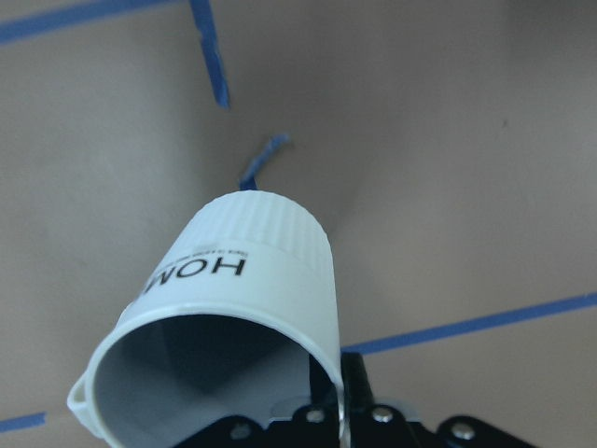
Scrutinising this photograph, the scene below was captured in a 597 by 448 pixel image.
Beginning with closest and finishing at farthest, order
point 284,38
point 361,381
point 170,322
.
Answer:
point 361,381 → point 170,322 → point 284,38

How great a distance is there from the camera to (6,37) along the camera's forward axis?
22.8 centimetres

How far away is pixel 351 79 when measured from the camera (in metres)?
0.24

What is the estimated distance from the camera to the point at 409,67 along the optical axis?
0.788ft

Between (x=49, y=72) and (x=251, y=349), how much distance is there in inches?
7.22

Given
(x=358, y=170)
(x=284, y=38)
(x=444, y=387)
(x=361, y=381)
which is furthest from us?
(x=444, y=387)

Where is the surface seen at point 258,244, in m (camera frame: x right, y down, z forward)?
(-0.014, 0.006, 0.147)

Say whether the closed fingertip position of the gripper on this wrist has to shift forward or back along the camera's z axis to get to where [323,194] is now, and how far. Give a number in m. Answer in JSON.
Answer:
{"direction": "forward", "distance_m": 0.099}

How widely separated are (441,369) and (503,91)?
184 millimetres

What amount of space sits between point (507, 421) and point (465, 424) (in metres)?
0.25

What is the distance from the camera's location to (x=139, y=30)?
23.0 centimetres

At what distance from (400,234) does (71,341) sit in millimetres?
223

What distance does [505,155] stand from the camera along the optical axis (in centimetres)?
25.6

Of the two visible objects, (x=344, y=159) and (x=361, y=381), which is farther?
(x=344, y=159)

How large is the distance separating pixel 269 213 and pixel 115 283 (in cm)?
15.0

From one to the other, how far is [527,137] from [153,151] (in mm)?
218

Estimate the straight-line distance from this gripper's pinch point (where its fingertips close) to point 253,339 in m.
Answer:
0.06

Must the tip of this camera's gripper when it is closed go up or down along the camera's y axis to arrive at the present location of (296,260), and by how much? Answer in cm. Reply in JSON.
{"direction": "up", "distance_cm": 4.5}

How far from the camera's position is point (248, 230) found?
155 mm

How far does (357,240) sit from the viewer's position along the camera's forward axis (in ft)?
0.88

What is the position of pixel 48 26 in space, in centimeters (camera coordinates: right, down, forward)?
(-13.3, -10.5, 22.7)

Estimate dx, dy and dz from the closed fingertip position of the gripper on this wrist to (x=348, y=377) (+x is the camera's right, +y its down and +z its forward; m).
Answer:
(0.003, -0.009, -0.023)

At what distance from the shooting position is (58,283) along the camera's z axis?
0.883ft

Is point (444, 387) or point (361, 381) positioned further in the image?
point (444, 387)

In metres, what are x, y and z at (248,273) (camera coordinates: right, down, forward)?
(-0.016, 0.014, 0.129)

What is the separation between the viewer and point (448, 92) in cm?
24.5

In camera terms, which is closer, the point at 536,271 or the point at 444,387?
the point at 536,271
